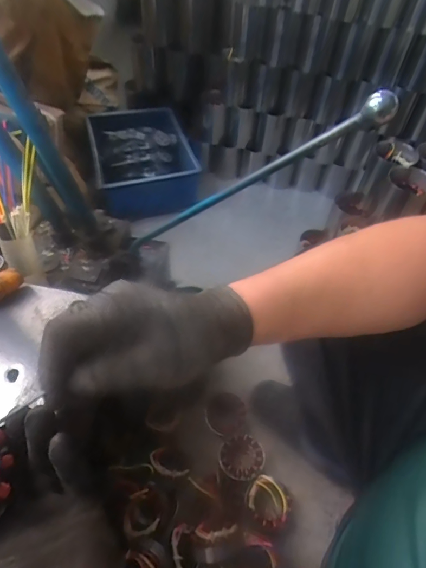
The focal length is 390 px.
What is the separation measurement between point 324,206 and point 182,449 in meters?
0.810

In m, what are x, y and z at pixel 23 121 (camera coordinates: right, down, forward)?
(-0.225, -0.193, 0.467)

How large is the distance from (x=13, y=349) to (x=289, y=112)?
98.4cm

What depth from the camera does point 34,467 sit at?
11.34 inches

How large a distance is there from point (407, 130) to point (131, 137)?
0.800 meters

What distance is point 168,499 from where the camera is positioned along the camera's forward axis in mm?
688

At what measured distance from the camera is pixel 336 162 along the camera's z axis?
117.8 cm

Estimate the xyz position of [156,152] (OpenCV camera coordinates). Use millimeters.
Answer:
(-173, -407, 1215)

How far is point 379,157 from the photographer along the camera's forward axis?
823mm

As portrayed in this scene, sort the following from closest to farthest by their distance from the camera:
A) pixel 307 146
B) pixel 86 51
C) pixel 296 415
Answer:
pixel 307 146 → pixel 296 415 → pixel 86 51

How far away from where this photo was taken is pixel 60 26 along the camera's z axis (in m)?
0.874

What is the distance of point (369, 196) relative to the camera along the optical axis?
0.905 m

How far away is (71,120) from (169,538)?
3.609ft

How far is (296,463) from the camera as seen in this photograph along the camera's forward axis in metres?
0.773

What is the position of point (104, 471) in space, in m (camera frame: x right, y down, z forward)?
(-0.184, 0.319, 0.670)

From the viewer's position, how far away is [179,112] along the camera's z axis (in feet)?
4.121

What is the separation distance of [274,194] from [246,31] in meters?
0.423

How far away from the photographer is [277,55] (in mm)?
979

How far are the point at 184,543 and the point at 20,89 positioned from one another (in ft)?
2.254

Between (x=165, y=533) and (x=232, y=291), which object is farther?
(x=165, y=533)

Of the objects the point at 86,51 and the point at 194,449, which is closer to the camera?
the point at 194,449

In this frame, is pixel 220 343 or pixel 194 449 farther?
pixel 194 449

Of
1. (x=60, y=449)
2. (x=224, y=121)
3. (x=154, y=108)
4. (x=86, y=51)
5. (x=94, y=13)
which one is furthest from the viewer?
(x=154, y=108)
